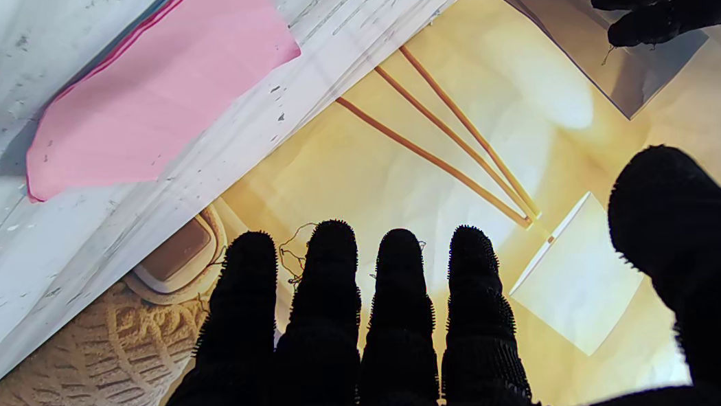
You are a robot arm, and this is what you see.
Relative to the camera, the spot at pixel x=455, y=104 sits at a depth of 62 cm.
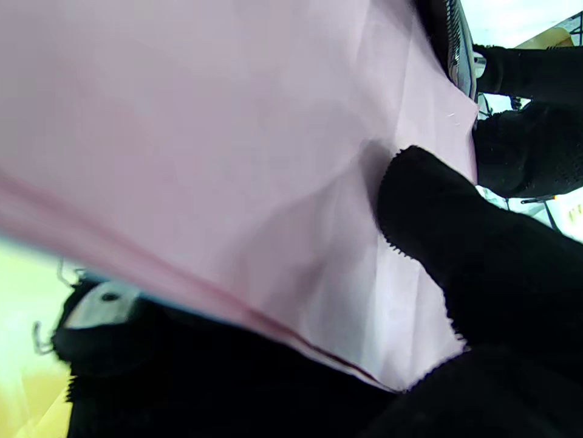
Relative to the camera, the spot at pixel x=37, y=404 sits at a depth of 34 cm.
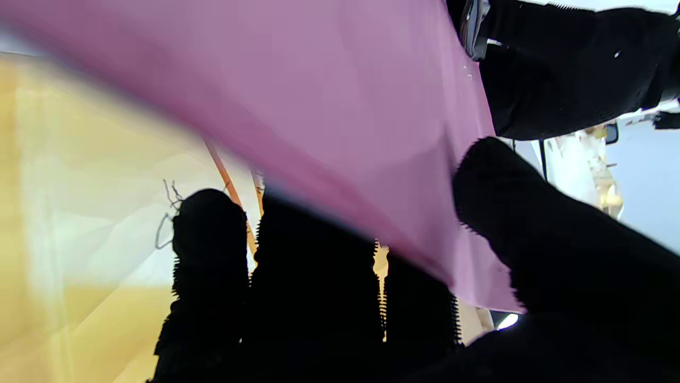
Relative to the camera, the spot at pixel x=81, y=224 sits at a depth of 35 cm.
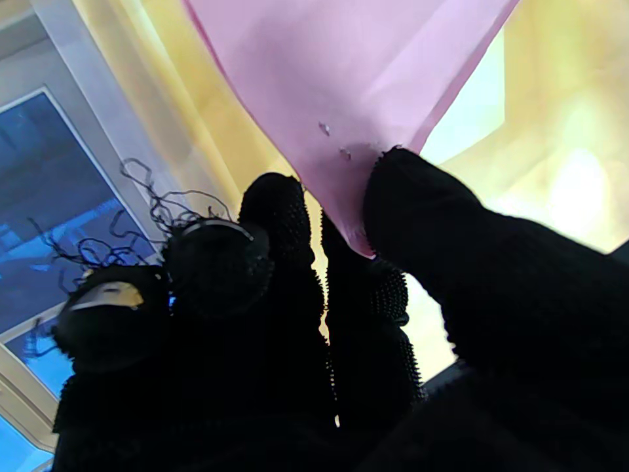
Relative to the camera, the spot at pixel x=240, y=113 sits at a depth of 41 cm.
